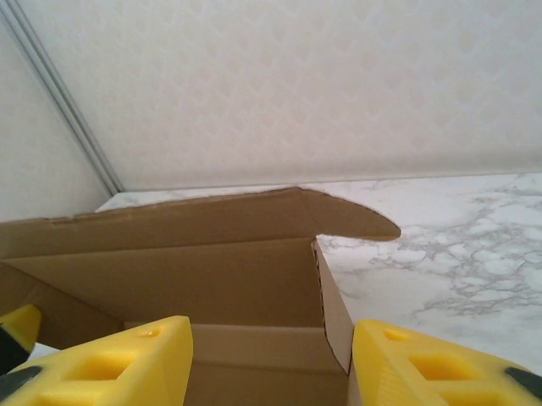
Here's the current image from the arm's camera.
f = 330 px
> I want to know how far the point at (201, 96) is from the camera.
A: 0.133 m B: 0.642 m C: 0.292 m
B
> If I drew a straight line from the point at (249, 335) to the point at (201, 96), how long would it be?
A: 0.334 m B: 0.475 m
B
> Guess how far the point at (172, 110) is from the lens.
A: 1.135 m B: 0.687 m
B
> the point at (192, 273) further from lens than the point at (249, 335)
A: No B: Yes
A
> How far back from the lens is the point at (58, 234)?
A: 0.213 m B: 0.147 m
A
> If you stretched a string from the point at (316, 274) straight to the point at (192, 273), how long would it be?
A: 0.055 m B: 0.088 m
B
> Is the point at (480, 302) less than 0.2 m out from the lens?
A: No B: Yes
A
